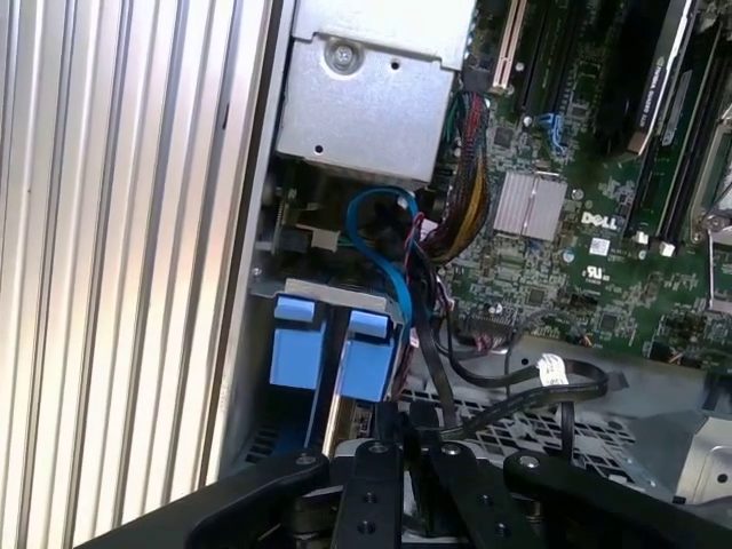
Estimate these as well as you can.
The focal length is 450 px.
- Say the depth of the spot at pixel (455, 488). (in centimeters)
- Around 9.5 centimeters.
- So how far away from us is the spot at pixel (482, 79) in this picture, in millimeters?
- Roughly 301 millimeters.
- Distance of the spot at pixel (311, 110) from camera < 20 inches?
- Yes
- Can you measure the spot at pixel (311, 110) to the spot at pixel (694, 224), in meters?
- Looks like 0.294 meters.
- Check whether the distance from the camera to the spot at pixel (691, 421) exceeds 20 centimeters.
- Yes
